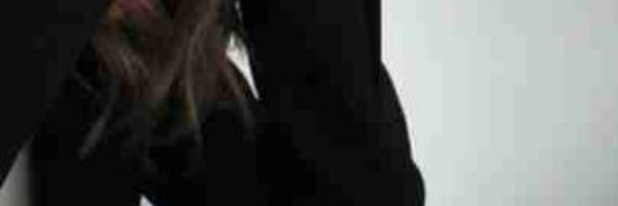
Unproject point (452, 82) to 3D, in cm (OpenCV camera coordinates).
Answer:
(17, -2, 181)

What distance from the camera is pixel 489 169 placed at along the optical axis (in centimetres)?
190

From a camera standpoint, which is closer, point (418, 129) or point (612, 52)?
point (418, 129)

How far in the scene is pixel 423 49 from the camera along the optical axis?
1.75 metres

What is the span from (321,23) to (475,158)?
83cm

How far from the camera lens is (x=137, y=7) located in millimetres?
1010

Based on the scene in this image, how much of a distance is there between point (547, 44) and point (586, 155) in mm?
210

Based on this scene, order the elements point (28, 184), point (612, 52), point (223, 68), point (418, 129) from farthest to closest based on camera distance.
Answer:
point (612, 52) > point (418, 129) > point (223, 68) > point (28, 184)

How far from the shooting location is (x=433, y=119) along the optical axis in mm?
1782

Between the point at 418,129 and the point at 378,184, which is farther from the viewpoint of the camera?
the point at 418,129

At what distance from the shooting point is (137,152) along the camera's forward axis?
3.75 feet

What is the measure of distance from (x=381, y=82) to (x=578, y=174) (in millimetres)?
1032

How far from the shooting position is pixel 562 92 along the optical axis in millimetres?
2055

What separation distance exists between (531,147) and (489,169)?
0.12m

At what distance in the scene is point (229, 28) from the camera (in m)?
1.11

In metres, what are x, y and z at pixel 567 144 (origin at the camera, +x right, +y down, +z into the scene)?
(0.36, 0.06, 2.09)

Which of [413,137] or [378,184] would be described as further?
[413,137]

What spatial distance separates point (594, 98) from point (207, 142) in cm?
106

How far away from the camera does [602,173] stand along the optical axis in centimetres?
219

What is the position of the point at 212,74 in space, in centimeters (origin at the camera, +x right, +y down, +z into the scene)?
(-7, -2, 111)

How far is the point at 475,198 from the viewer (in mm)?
1878

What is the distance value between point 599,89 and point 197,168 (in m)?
1.09

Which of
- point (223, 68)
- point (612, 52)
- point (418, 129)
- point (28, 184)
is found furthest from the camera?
point (612, 52)
